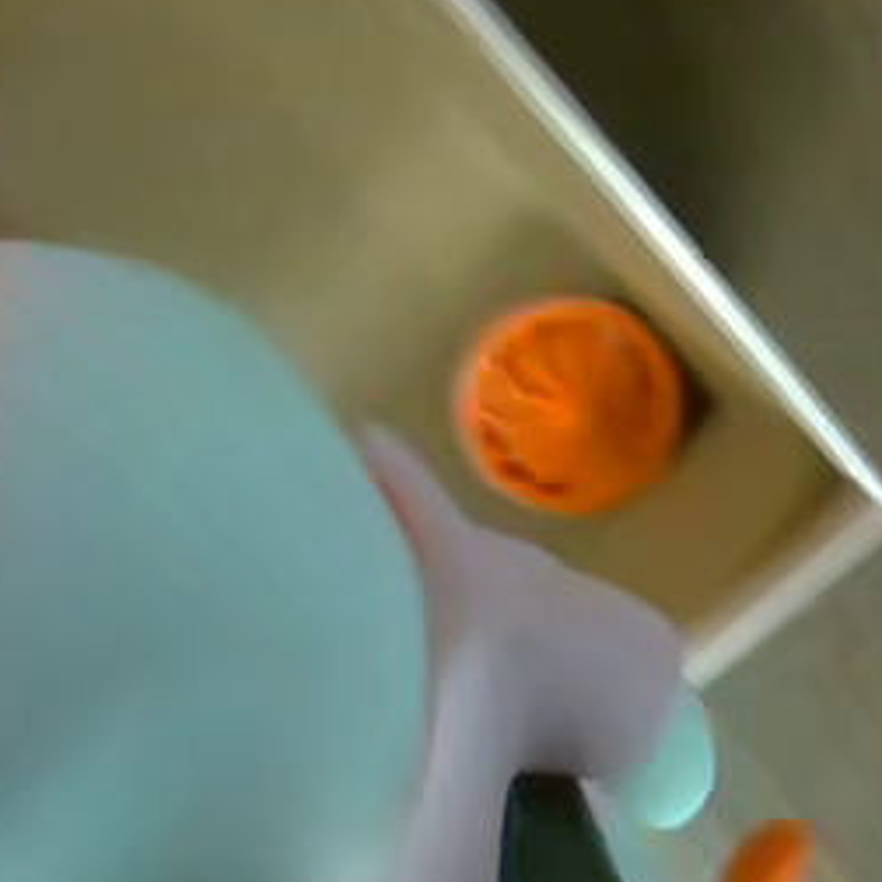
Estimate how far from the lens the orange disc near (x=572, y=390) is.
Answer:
Relative to the camera, the orange disc near (x=572, y=390) sits at a depth of 27.1 centimeters.
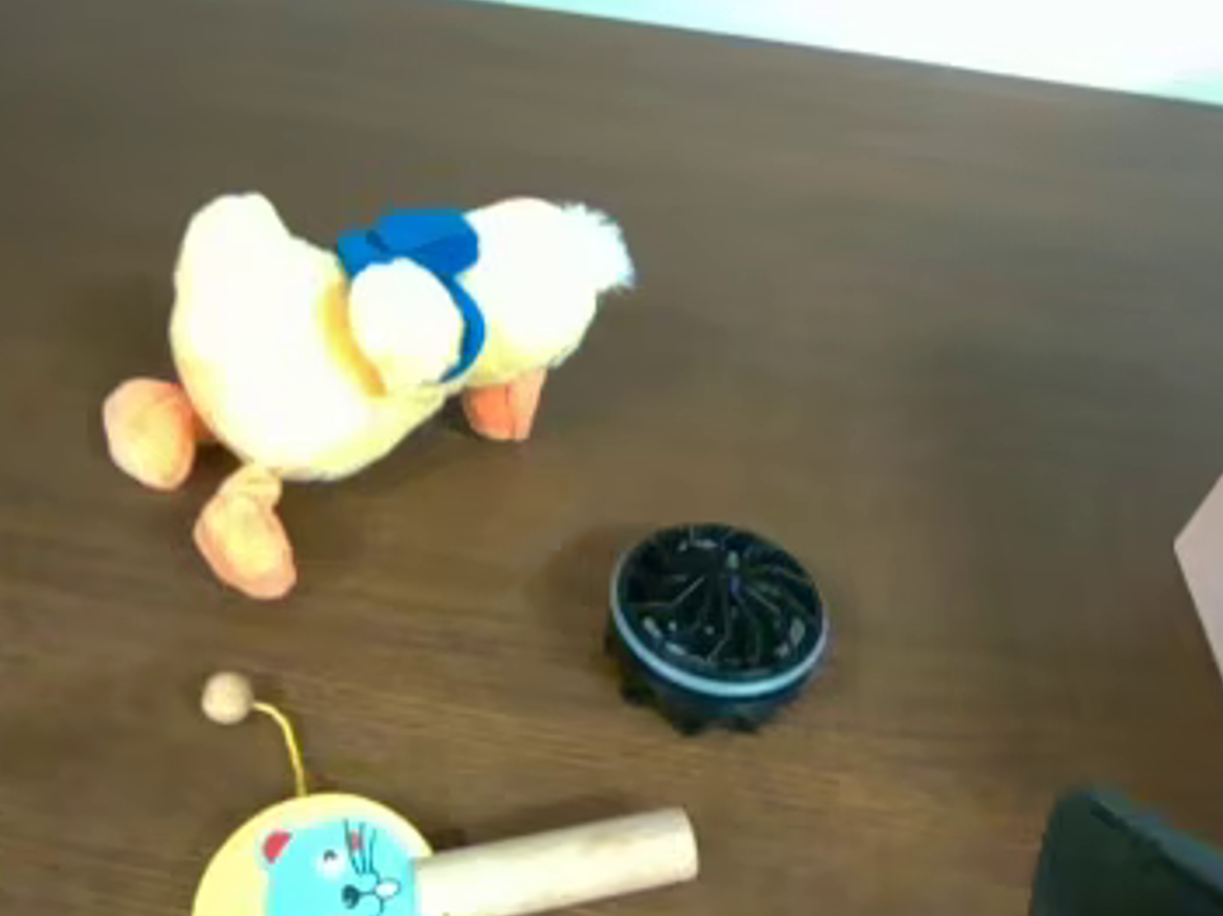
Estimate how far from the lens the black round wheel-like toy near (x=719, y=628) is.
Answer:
Relative to the camera, the black round wheel-like toy near (x=719, y=628) sits at a depth of 26.7 centimeters.
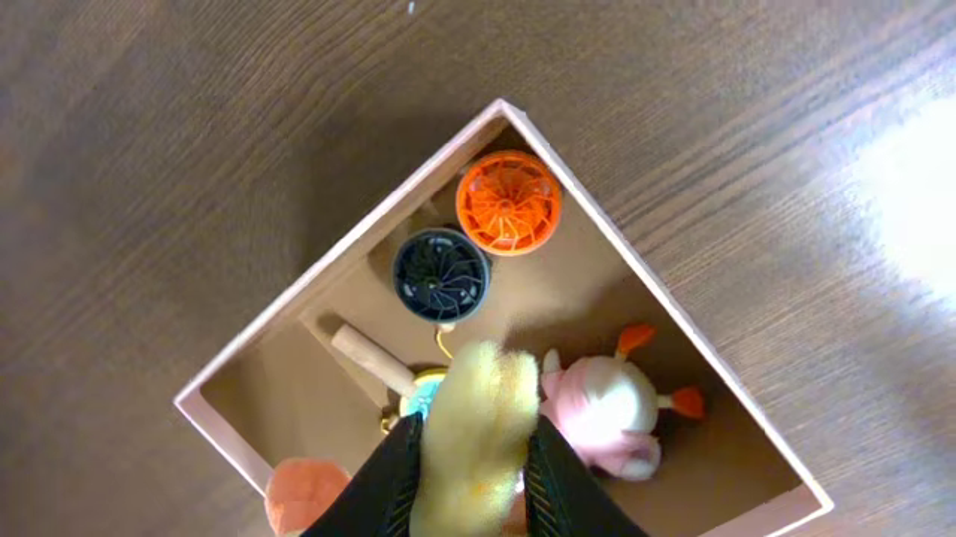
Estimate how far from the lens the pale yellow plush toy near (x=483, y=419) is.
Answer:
Relative to the camera, the pale yellow plush toy near (x=483, y=419) sits at a depth of 8.6 centimeters.
